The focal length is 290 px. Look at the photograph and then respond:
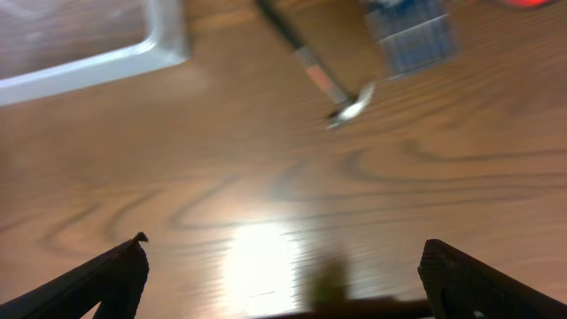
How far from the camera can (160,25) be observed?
0.980ft

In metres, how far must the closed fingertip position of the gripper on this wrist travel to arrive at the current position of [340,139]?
0.271

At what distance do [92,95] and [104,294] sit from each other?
382 millimetres

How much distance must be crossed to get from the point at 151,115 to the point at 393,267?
0.361 metres

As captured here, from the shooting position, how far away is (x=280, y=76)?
1.154ft

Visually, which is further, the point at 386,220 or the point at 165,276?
the point at 165,276

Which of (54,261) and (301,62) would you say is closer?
(301,62)

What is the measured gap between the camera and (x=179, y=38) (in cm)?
34.2

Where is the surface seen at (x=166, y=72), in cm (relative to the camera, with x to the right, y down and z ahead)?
(-14.5, -11.0, 36.5)

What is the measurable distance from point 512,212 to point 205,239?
37.6 cm

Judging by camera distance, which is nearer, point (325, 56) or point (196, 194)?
point (325, 56)

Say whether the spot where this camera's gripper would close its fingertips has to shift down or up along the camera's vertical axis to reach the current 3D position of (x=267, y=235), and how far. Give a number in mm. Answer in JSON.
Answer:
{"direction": "down", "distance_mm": 64}

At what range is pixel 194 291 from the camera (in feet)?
1.256

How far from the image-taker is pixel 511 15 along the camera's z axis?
0.321m

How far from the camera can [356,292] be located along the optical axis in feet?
1.185

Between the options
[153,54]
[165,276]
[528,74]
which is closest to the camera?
[153,54]

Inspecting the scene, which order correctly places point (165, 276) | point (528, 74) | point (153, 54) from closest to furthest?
point (153, 54), point (528, 74), point (165, 276)

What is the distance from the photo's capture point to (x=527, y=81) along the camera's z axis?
1.064 feet

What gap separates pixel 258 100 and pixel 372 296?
0.932 ft

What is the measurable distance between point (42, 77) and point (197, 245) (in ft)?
0.822

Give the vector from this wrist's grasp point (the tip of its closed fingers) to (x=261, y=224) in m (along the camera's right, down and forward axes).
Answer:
(-0.024, 0.050, 0.272)

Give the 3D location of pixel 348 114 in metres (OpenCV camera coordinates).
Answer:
(0.082, -0.052, 0.347)

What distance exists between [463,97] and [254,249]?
0.312 m

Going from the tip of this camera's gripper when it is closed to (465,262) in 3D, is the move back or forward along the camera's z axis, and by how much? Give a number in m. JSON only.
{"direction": "back", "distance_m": 0.019}

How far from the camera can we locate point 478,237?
0.342m

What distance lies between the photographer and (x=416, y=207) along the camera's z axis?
0.347 meters

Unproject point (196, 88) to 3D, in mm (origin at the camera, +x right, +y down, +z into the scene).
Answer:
(-107, -88, 363)
